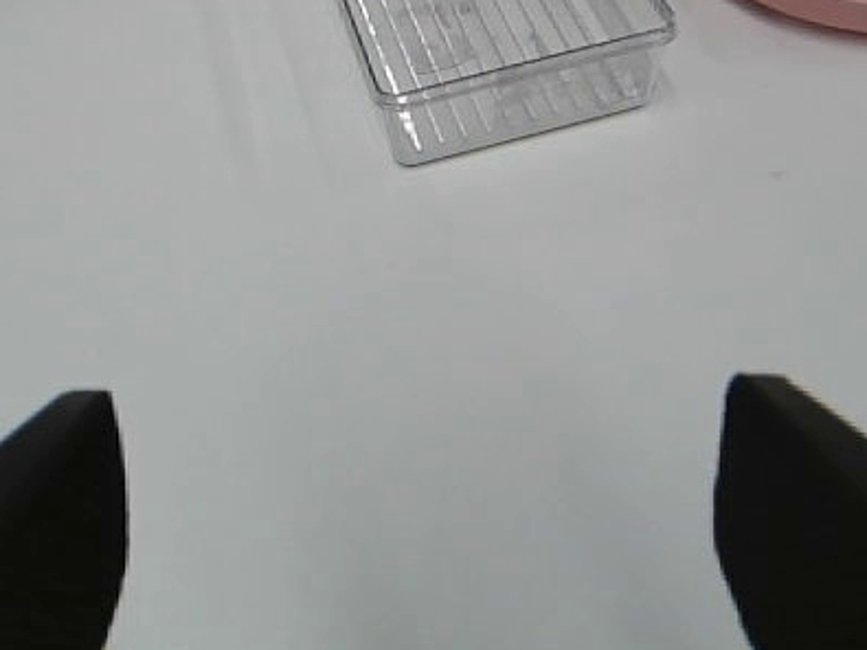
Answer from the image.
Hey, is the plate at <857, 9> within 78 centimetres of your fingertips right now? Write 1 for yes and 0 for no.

1

